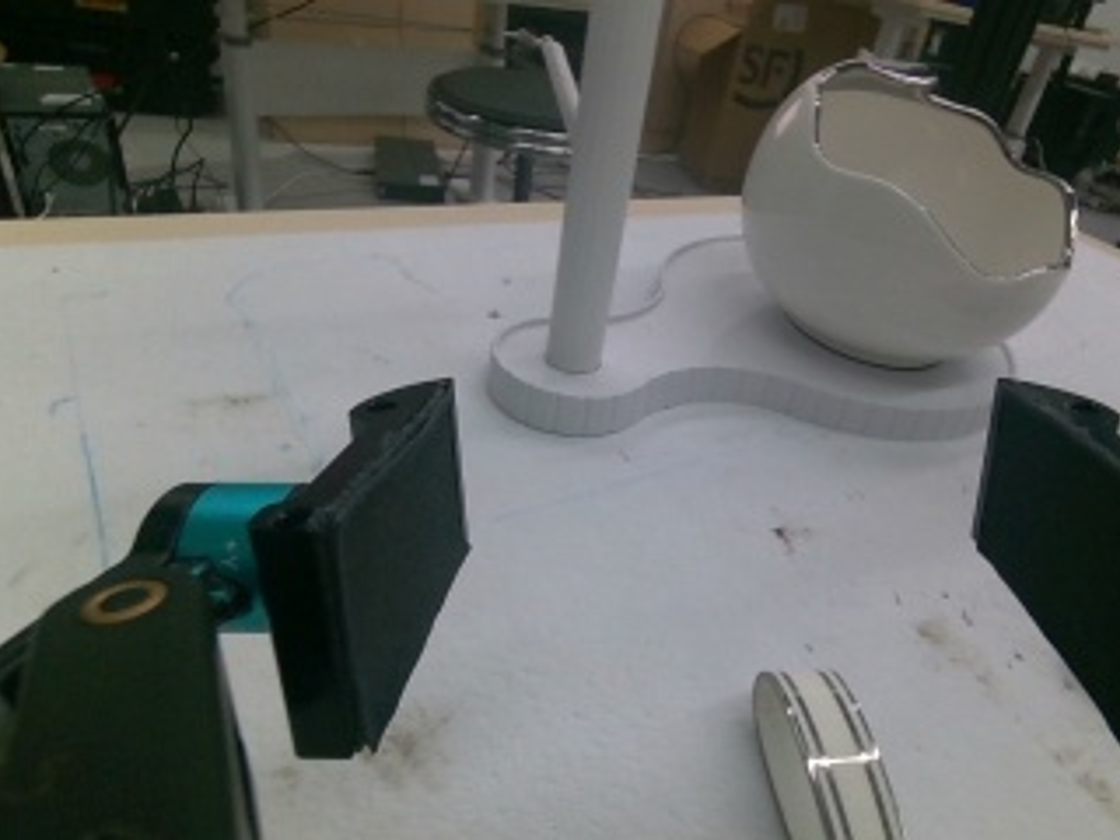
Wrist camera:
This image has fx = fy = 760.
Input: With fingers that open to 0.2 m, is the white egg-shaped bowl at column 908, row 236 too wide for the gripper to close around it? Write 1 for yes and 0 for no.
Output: 0
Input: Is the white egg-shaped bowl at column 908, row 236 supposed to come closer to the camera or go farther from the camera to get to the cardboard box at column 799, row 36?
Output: farther
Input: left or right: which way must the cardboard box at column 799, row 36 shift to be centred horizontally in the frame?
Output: left
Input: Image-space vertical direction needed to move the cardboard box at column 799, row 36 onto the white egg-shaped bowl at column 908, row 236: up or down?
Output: down
